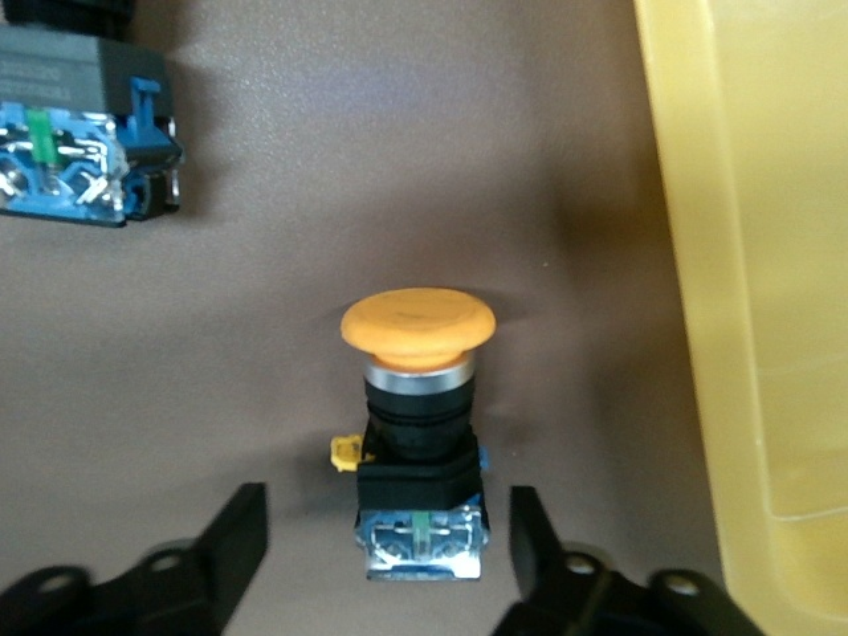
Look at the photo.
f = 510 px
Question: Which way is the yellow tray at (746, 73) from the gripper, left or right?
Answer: right

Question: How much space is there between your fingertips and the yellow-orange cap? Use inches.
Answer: around 2.8 inches

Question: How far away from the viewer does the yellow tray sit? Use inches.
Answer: around 5.0 inches

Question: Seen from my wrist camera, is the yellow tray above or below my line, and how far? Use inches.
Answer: up: 4.9 inches

